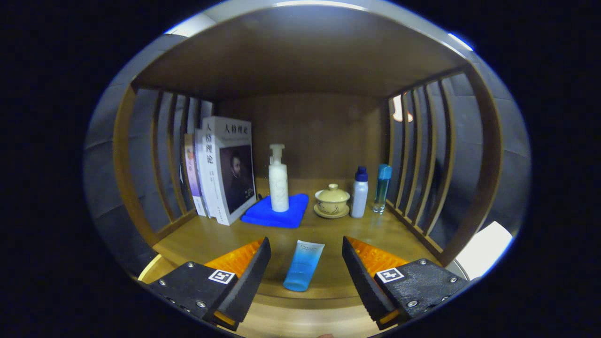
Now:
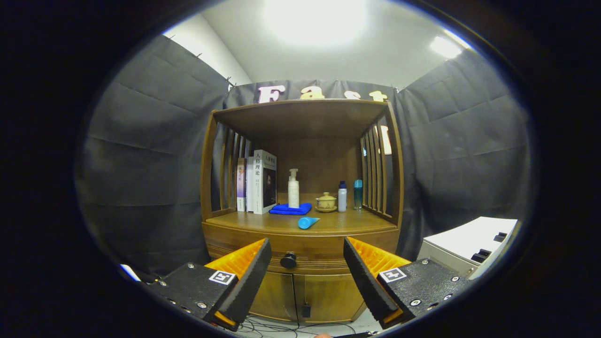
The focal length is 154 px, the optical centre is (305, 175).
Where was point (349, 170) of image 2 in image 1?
[368, 146]
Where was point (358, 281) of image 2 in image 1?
on the gripper
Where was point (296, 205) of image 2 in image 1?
[284, 206]
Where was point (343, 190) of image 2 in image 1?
[363, 185]
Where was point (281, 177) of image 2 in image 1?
[259, 155]
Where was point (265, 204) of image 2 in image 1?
[234, 207]
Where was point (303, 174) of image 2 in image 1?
[295, 151]
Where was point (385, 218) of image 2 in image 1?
[427, 248]
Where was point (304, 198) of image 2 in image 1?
[297, 187]
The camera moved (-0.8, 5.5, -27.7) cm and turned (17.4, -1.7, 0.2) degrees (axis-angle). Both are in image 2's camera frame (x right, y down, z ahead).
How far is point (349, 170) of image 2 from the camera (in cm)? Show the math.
Same point in image 1: (368, 146)
Lens distortion: too large to triangulate
Depth by eye ≈ 69.7 cm
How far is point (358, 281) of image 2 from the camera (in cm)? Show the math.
Same point in image 1: it moves with the camera, so can't triangulate
Depth by eye ≈ 8.3 cm
